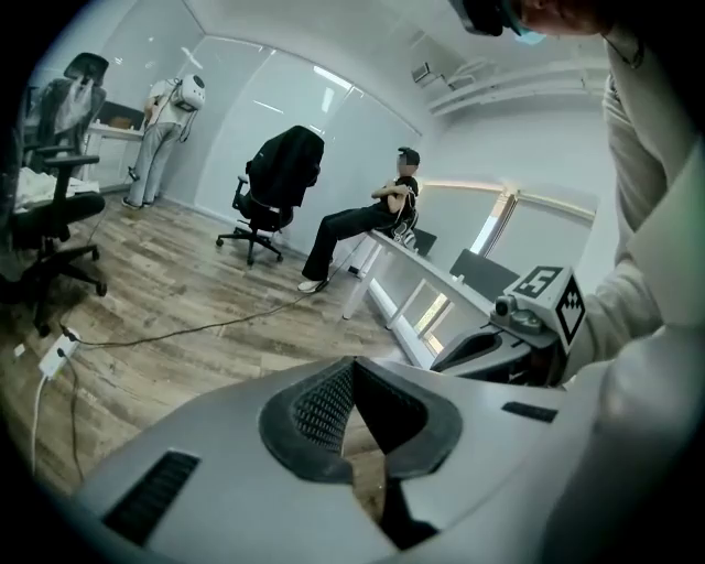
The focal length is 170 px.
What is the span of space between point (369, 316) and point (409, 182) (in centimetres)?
130.3

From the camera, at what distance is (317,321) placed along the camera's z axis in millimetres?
1195

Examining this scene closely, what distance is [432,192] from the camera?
1.911 meters

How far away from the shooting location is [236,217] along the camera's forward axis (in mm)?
1812

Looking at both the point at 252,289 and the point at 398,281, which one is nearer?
the point at 252,289

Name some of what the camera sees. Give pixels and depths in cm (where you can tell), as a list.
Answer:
- person [362,219]: 136.4 cm
- white desk [424,280]

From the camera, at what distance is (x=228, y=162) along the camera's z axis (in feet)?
4.829

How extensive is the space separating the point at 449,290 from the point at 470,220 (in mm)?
1221

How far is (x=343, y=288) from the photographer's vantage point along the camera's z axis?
6.338ft

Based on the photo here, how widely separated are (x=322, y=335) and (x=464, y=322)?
3.749ft

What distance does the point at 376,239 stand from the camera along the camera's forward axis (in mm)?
1344

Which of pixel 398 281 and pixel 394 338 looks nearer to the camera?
pixel 394 338

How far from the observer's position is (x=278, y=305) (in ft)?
3.636

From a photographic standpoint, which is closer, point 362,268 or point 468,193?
point 468,193

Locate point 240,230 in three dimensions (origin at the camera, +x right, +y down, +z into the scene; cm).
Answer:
(-117.7, -51.1, 157.3)

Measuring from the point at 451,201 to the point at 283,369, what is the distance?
7.114 feet

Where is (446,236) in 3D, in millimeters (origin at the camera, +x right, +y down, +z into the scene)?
(1007, -436, 1563)

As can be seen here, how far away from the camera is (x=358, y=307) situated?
169.5 centimetres
